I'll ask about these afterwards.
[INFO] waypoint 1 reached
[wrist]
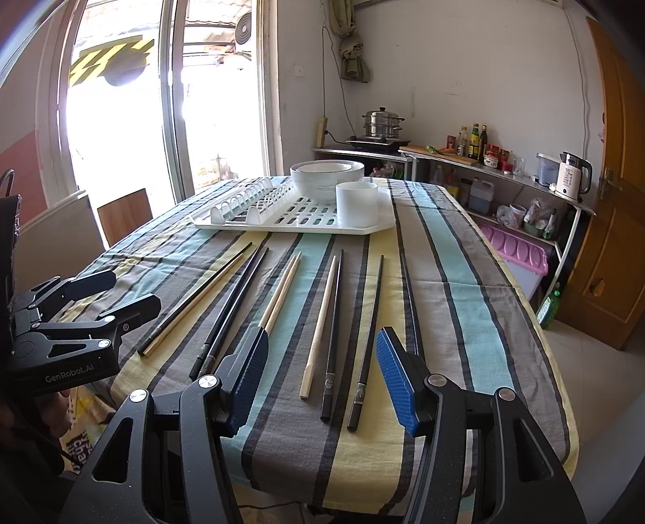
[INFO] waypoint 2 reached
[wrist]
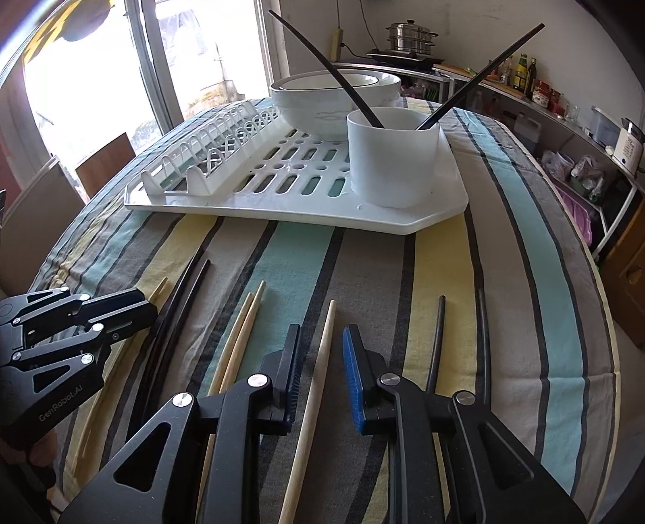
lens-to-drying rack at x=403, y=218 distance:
161mm
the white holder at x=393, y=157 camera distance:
143mm
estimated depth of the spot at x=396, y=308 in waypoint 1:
246mm
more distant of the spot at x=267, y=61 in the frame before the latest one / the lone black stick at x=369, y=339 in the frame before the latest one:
The spot at x=267, y=61 in the frame before the latest one
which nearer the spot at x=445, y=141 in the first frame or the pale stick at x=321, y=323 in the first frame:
The pale stick at x=321, y=323 in the first frame
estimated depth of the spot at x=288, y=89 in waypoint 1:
1282mm
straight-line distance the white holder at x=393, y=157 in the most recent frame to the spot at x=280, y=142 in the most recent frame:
191mm
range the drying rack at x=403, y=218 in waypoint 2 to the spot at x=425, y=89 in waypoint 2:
1247mm
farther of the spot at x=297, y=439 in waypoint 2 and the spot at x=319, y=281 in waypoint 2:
The spot at x=319, y=281 in waypoint 2
